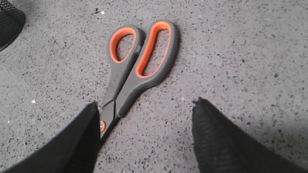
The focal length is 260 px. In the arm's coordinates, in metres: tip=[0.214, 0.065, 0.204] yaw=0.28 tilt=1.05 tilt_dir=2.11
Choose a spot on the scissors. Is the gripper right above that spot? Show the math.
Scissors: pixel (135, 66)
Spot straight below the gripper: (202, 163)
Error right in the image: about -0.046 m
Error up in the image: about 0.088 m
Image right, in the arm's axes = (cos(yaw), sin(yaw)) = (cos(0.28), sin(0.28)) = (0.961, 0.276)
Image up, in the arm's axes = (-sin(yaw), cos(yaw)) = (-0.276, 0.961)
Move = error right * image right + error up * image up = -0.046 * (0.961, 0.276) + 0.088 * (-0.276, 0.961) = (-0.068, 0.072) m
New position = tip + move = (0.214, 0.065) + (-0.068, 0.072) = (0.146, 0.137) m
Length of the move = sqrt((-0.068)^2 + 0.072^2) = 0.099 m
Lined up (within 0.02 m)? 0.099 >= 0.02, so no
